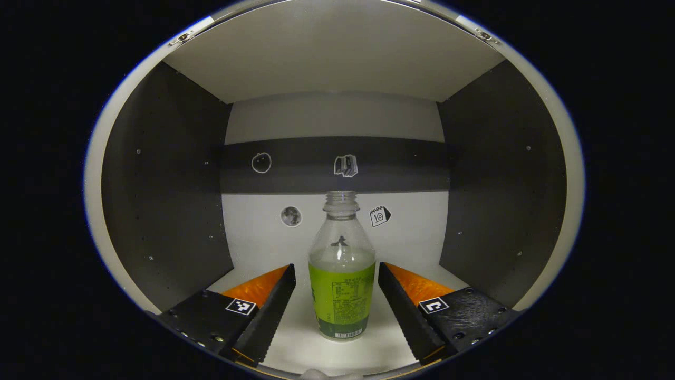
(1) How far off is the spot at pixel (281, 278) from whoever took this picture in inches?
Solution: 4.3 inches
